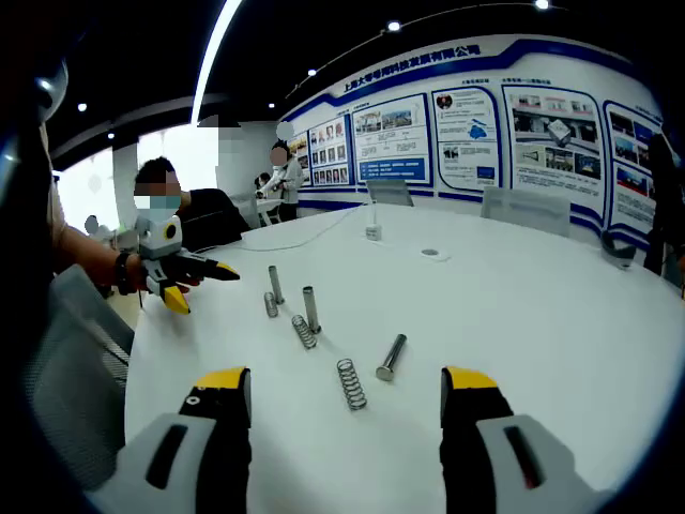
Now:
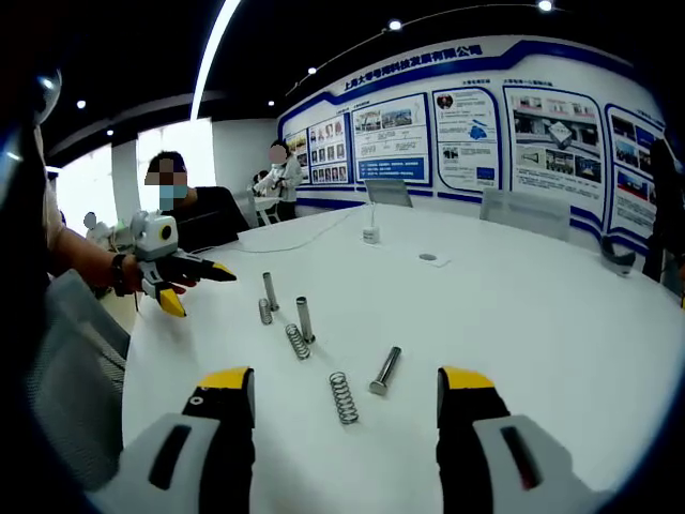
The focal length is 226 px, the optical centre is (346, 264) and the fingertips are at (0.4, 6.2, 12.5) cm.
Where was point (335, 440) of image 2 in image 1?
[340, 430]
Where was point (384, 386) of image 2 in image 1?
[391, 371]
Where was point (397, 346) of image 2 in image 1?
[402, 334]
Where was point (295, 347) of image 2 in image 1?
[302, 337]
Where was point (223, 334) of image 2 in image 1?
[227, 329]
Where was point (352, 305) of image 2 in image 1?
[357, 298]
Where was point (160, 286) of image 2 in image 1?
[164, 283]
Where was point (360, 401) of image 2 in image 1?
[367, 386]
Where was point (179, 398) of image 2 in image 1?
[179, 395]
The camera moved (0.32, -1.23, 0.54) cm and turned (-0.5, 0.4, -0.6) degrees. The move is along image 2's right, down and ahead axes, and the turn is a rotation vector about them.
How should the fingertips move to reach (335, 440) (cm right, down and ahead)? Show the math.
Match in image 1: (340, 430)
Lens distortion: too large to triangulate
Estimated depth ~ 13.7 cm
Right of the camera ~ -0.9 cm
Down from the camera ~ 13.8 cm
Offset = (right, down, depth) - fingertips = (-0.9, 13.8, 13.7) - (0.4, 6.2, 12.5) = (-1.3, 7.6, 1.2) cm
Between the fingers? no
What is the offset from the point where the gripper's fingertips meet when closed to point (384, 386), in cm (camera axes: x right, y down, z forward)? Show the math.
Match in image 1: (391, 371)
Lens distortion: too large to triangulate
Estimated depth ~ 17.7 cm
Right of the camera ~ 3.4 cm
Down from the camera ~ 10.8 cm
Offset = (right, down, depth) - fingertips = (3.4, 10.8, 17.7) - (0.4, 6.2, 12.5) = (3.0, 4.6, 5.2) cm
Between the fingers? no
